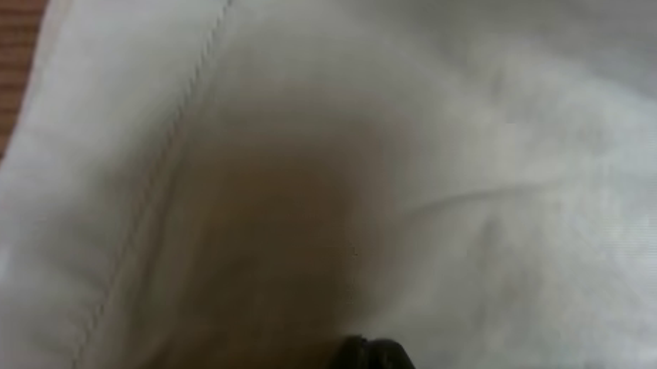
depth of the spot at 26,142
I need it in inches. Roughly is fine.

5 inches

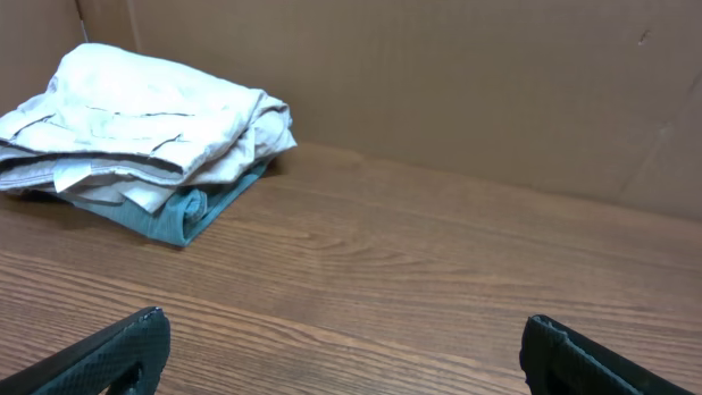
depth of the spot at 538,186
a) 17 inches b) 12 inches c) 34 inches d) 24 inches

d

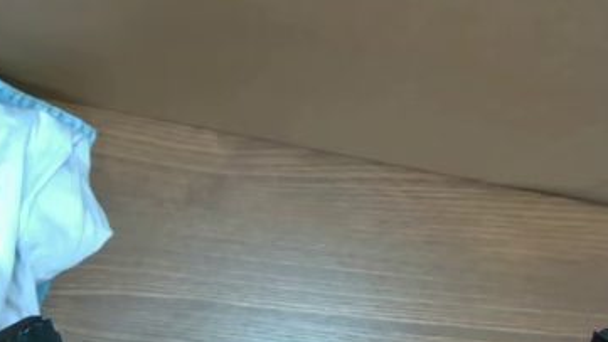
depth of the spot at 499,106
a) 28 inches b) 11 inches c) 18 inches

c

